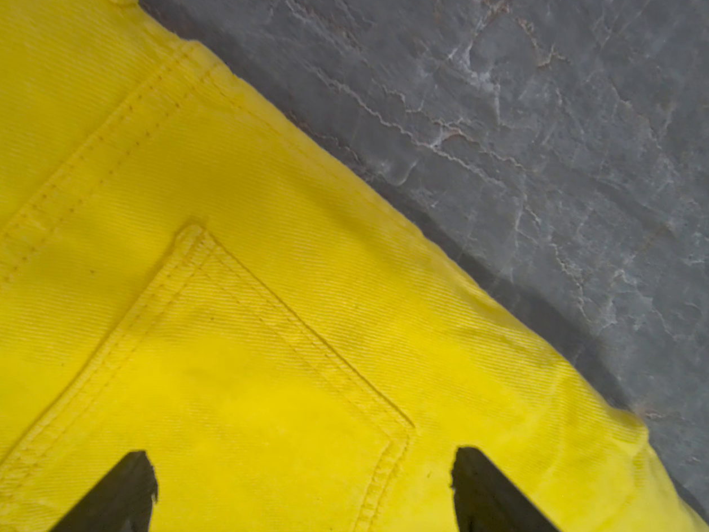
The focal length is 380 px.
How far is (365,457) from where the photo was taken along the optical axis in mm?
159

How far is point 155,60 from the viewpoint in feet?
0.322

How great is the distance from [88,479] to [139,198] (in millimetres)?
100

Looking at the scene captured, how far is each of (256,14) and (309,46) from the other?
0.021 meters

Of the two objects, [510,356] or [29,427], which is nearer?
[29,427]

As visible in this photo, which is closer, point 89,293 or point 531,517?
point 531,517

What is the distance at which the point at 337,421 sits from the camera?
0.496 ft

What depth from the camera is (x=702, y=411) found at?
10.74 inches

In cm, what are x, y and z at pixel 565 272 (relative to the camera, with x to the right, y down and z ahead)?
(10.0, 0.3, 20.5)

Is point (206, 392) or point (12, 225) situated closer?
point (12, 225)

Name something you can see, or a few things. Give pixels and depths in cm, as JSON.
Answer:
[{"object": "back pocket", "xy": [216, 394], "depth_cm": 13.5}]

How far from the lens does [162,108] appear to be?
0.338ft

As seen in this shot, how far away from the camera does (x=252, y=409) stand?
141 millimetres

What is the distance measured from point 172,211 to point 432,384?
11.6 cm

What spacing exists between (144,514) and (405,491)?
0.112 m

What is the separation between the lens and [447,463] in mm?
171

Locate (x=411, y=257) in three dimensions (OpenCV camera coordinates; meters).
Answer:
(0.020, -0.003, 0.146)

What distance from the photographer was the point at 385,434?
15.8 cm
